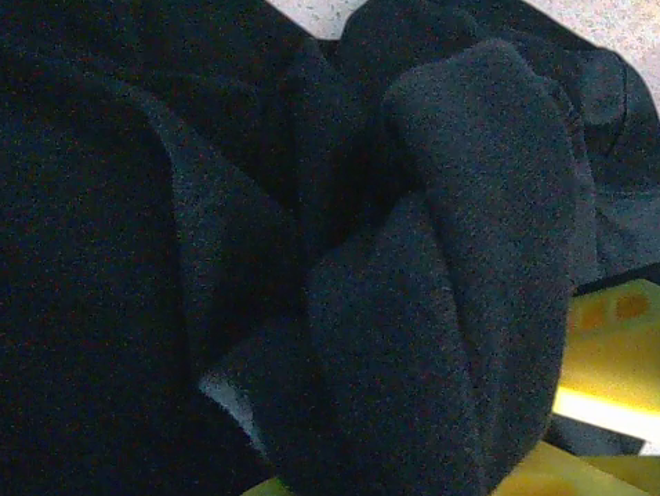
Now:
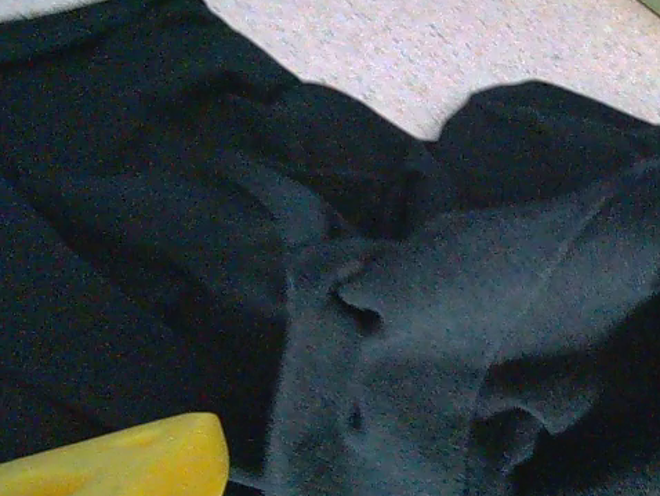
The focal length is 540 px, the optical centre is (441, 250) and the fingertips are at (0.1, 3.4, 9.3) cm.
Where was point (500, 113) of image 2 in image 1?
[420, 11]
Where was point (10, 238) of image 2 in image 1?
out of view
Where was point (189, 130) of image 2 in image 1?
out of view
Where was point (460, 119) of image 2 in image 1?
[366, 12]
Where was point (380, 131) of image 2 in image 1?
[261, 21]
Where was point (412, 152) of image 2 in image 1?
[301, 53]
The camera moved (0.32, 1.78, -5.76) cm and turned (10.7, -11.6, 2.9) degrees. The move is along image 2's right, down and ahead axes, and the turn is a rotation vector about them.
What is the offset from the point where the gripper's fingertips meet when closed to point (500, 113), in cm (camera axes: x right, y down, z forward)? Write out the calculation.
Match in image 1: (420, 11)
Lens distortion: small
With the camera's turn undone = (420, 11) rotated by (-10.7, 11.6, -2.9) degrees = (519, 121)
Disparity in x = 519 - 500 = 19 px
Pixels from centre = 519 - 441 = 78 px
Depth = (focal length · move right - pixels from centre · move ahead) / disparity = (540 · 0.32 - 78 · (-5.76)) / 19 = (172.8 - (-449.28)) / 19 = 622.08 / 19 = 32.7 cm
Right of the camera = (x - centre x) · depth / focal length = (500 - 441) · 32.7 / 540 = 3.6 cm
Down from the camera = (y - centre y) · depth / focal length = (113 - 250) · 32.7 / 540 = -8.3 cm
Offset = (right, down, depth) - fingertips = (3.6, -8.3, 32.7) - (0.1, 3.4, 9.3) = (3.5, -11.7, 23.4) cm
Is that point where the fingertips would close? no
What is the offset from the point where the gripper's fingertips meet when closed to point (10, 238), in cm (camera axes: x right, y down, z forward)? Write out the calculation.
Match in image 1: out of view, so can't triangulate
Estimated depth ≈ 19.5 cm
Right of the camera ≈ -15.8 cm
Down from the camera ≈ -0.5 cm
Offset = (right, down, depth) - fingertips = (-15.8, -0.5, 19.5) - (0.1, 3.4, 9.3) = (-15.9, -3.9, 10.2) cm
Is that point where the fingertips would close? no
